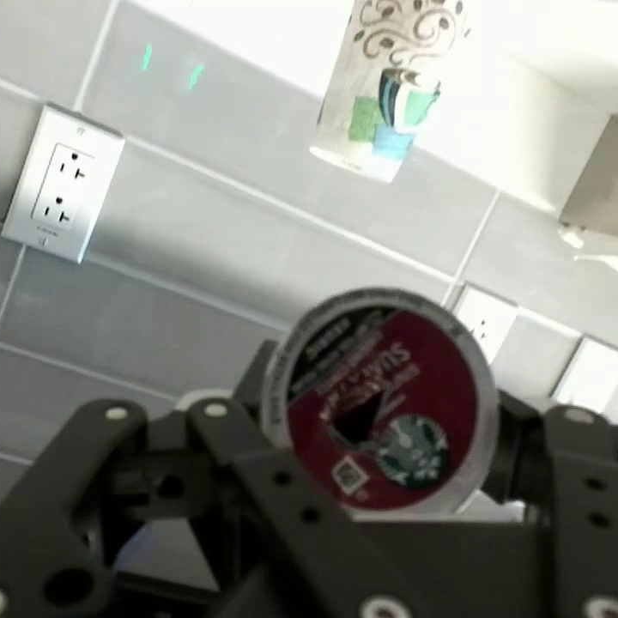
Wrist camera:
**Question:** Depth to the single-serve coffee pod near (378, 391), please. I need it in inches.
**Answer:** 5.6 in.

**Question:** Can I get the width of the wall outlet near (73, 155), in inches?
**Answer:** 2.7 in.

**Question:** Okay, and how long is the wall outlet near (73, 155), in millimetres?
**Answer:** 116 mm.

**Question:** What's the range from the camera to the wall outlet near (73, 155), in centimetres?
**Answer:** 52.3 cm.

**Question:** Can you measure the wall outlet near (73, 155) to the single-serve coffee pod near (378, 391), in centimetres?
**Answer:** 44.0 cm.

